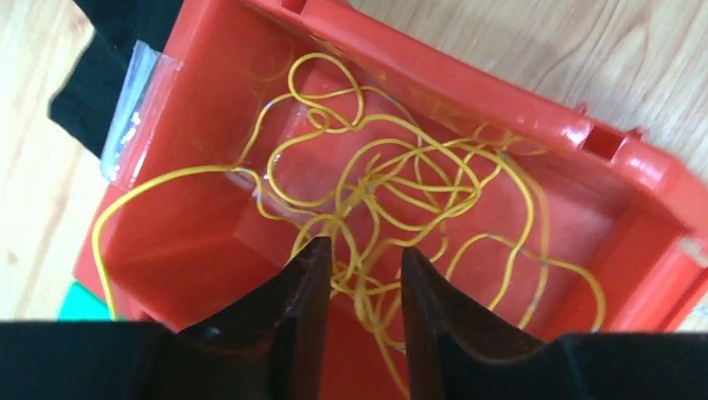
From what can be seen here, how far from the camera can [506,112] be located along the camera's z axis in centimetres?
11.0

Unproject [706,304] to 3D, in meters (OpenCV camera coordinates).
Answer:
(0.131, 0.039, 0.165)

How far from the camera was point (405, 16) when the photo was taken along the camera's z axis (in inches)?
7.64

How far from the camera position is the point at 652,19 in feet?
0.538

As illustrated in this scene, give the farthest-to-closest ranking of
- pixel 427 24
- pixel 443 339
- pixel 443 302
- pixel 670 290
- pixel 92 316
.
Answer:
pixel 427 24 → pixel 92 316 → pixel 670 290 → pixel 443 302 → pixel 443 339

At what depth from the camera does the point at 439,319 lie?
8.4cm

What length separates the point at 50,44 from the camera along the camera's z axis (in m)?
0.261

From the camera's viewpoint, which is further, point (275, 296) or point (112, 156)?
point (112, 156)

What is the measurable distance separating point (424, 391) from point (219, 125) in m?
0.126

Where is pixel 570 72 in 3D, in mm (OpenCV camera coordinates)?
(85, -50, 175)

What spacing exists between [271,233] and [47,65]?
17.1cm

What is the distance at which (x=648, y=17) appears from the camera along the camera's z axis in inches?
6.47

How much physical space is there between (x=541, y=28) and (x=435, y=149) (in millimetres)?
63

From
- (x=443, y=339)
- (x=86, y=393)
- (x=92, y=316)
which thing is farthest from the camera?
(x=92, y=316)

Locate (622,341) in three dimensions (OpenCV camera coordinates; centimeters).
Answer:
(2.0, 1.1, 3.4)

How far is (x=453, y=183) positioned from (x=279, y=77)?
8.2 centimetres

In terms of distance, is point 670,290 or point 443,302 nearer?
point 443,302

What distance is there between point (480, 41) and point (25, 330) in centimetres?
18.4

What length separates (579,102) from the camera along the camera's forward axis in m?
0.175

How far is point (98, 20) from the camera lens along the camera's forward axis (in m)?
0.155

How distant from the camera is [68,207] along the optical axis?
10.45 inches

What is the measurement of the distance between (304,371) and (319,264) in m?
0.037

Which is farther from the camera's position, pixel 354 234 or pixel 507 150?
pixel 354 234
